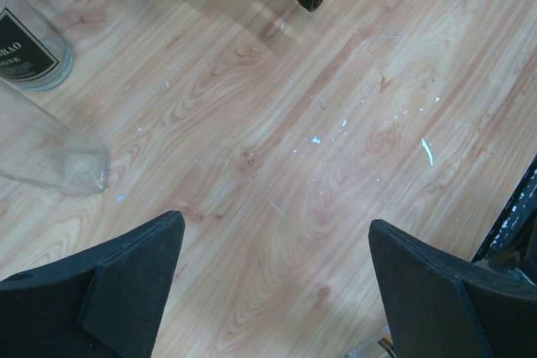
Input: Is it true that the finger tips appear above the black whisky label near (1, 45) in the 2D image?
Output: No.
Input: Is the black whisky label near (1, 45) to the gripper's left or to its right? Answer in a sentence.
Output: Aligning the TCP with the black whisky label near (1, 45) requires a shift to the left.
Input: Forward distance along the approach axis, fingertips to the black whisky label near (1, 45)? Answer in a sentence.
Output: To be level with the black whisky label near (1, 45), the gripper must still advance 7.9 inches.
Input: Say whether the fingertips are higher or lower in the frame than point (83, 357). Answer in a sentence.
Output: The fingertips are higher in the frame.
